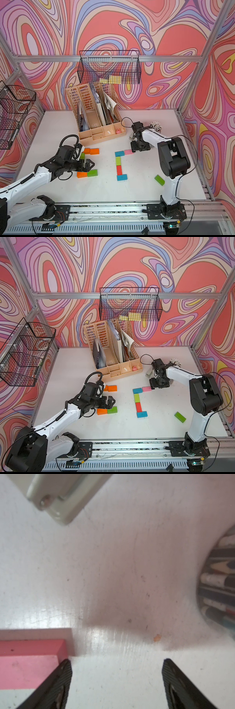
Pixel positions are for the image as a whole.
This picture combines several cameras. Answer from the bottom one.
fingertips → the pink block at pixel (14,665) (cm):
7.1
